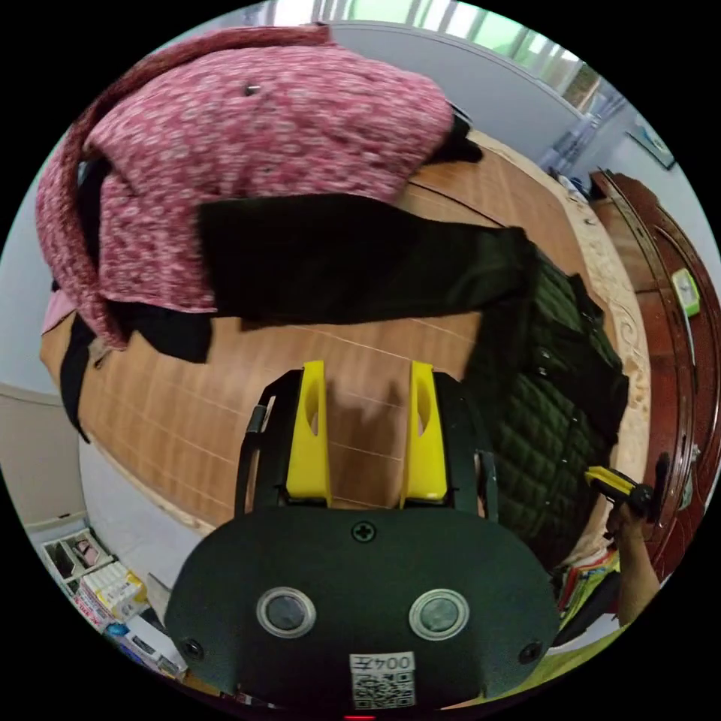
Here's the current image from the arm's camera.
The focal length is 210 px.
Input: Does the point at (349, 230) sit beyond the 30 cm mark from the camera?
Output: no
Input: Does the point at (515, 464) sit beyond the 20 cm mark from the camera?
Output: yes
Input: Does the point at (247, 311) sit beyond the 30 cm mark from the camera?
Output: no
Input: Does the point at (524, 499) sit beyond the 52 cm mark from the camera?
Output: no
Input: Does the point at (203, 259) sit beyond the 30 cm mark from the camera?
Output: no
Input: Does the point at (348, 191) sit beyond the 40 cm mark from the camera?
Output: no
